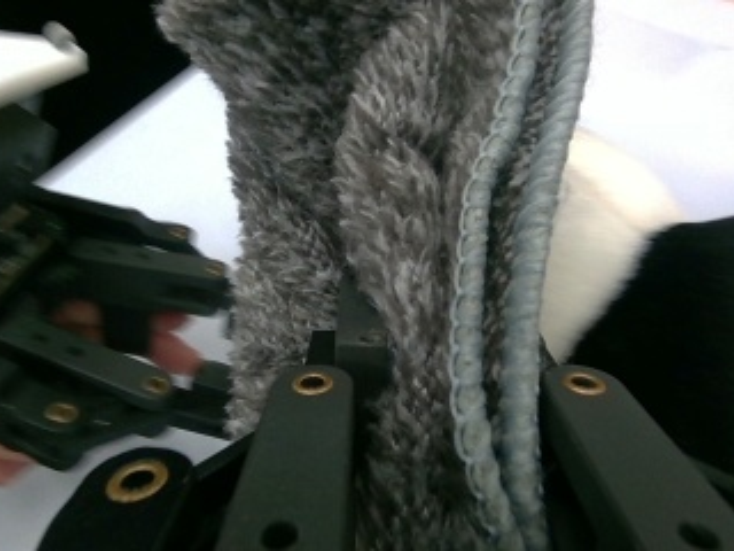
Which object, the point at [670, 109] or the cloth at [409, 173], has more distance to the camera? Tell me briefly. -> The point at [670, 109] is further.
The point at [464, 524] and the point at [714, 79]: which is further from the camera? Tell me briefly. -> That's the point at [714, 79].
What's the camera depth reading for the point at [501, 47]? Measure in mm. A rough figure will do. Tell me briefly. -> The depth is 83 millimeters.
